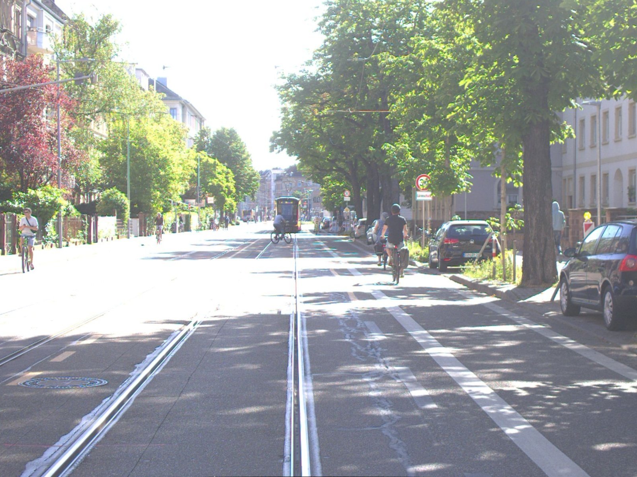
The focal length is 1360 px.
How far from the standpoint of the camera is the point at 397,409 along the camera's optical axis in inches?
425

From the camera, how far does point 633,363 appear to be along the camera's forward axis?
1472cm

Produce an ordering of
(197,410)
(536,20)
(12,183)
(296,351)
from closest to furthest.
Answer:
(197,410), (296,351), (536,20), (12,183)

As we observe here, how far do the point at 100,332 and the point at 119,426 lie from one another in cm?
736

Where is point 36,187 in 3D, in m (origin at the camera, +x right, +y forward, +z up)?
(-13.08, 63.10, 2.34)

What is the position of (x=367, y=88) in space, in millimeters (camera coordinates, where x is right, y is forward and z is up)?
(2335, 65041, 7106)

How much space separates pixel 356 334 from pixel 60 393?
636 centimetres

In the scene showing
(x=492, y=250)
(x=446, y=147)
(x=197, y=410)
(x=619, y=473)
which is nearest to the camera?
(x=619, y=473)

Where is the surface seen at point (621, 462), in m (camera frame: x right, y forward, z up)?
(1.94, 8.77, -1.43)

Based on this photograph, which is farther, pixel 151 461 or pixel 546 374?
pixel 546 374

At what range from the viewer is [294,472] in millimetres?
8061

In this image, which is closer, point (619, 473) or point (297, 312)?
point (619, 473)

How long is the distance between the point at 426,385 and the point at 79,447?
405 cm

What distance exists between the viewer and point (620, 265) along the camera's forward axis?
60.2 feet

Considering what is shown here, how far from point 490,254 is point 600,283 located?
18.8 meters

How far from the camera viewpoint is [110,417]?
33.7 feet

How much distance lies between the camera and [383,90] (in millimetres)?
64505

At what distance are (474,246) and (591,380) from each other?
25.3 m

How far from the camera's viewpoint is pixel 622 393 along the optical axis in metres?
12.0

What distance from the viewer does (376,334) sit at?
1770cm

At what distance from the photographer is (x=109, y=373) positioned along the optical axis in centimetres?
1276

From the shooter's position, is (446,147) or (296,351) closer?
(296,351)

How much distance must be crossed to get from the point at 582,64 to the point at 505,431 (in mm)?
16307
